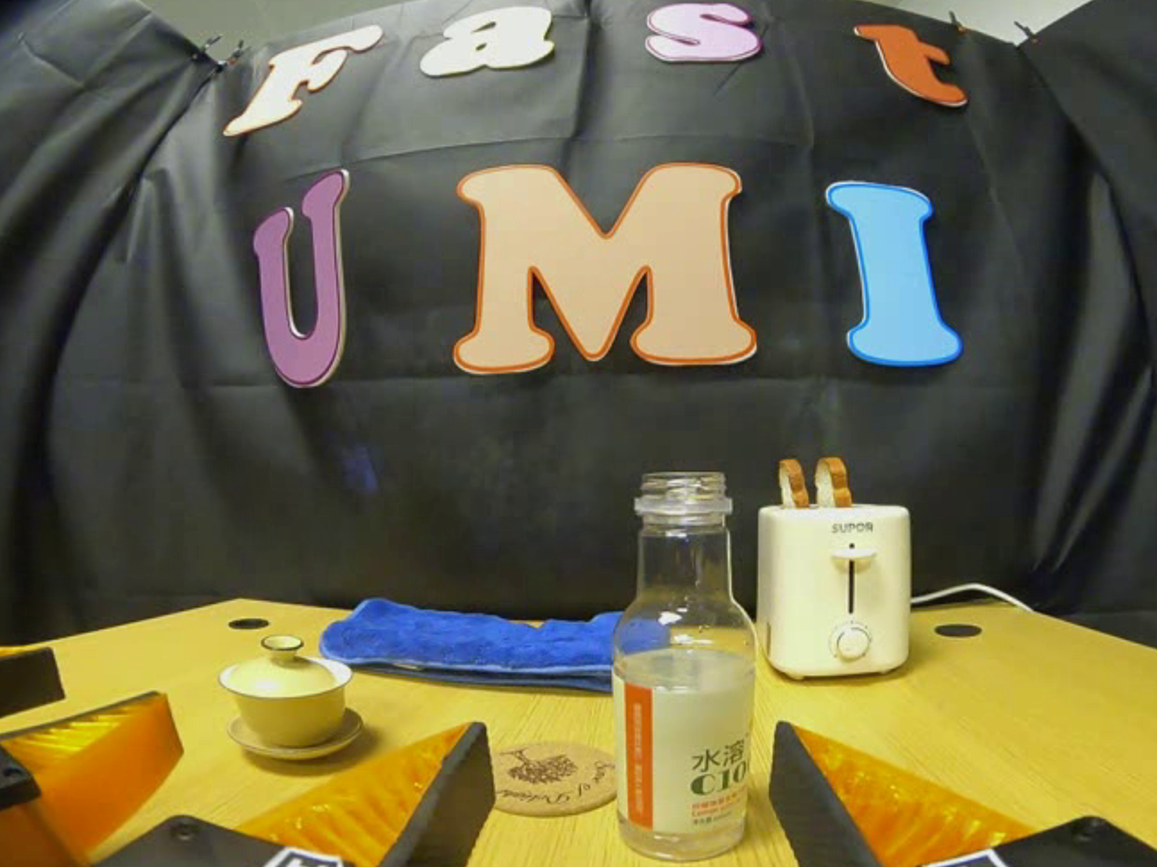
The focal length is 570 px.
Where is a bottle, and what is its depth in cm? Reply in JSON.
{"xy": [685, 628], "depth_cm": 22.0}
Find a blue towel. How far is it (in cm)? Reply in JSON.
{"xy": [439, 646], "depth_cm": 46.1}
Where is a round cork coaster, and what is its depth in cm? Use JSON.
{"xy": [558, 774], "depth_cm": 29.9}
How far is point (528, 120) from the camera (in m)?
0.614
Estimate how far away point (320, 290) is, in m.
0.560
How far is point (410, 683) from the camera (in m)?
0.439
